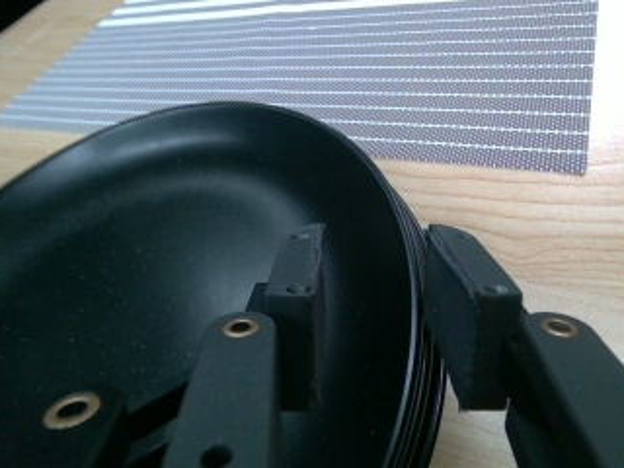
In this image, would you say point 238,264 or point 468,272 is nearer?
point 468,272

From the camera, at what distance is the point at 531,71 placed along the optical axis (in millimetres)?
218

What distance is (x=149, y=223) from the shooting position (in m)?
0.200

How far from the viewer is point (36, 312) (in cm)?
19.1

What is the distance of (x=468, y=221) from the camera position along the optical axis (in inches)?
6.91

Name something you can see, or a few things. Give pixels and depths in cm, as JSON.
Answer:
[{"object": "plate", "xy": [172, 254], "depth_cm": 19.0}]

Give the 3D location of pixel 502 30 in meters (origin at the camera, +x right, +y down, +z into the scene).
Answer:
(0.114, -0.123, 0.246)

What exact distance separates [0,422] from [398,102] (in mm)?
230

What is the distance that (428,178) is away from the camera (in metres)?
0.196

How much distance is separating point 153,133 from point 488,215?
15.9 cm

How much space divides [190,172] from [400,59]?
14.8 cm

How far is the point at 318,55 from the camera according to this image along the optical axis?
29.0 centimetres

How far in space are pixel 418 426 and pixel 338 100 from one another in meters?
0.206

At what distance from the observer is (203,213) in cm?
19.3

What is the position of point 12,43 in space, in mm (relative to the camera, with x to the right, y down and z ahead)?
(-331, -211, 491)

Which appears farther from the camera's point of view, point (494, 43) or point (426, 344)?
point (494, 43)

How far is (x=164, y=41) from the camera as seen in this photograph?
377 millimetres

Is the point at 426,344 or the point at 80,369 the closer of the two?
the point at 426,344
